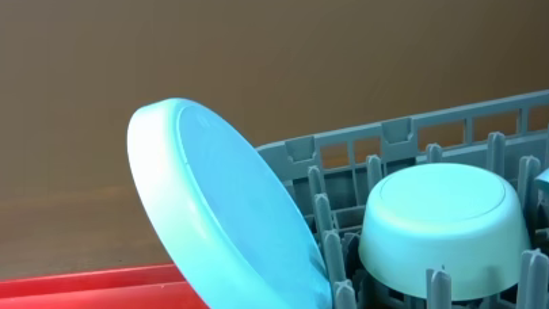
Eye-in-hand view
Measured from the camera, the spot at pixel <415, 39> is 22 in away.
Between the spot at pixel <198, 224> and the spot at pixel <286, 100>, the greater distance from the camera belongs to the spot at pixel <286, 100>.
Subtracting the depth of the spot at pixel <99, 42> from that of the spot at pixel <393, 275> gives -12 in.
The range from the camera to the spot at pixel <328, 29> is 22 in.
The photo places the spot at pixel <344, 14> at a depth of 22 in.
